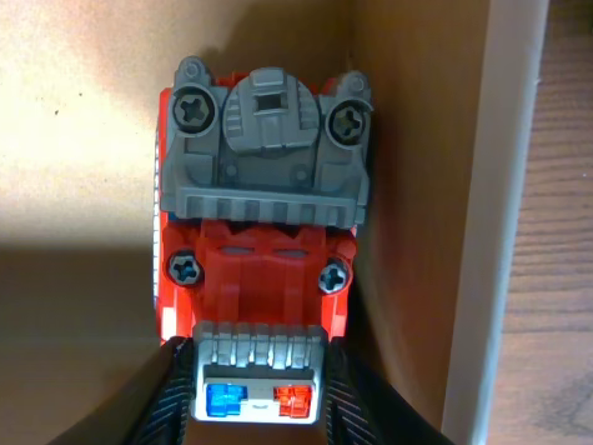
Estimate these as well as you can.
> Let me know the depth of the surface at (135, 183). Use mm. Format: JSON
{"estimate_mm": 156}
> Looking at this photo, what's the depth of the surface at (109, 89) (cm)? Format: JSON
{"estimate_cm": 14.7}
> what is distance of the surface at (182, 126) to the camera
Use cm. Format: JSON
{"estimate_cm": 10.1}
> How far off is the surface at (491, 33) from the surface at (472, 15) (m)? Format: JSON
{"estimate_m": 0.007}
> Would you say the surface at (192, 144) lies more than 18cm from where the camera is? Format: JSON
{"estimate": false}
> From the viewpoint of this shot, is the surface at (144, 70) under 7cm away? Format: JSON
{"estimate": false}
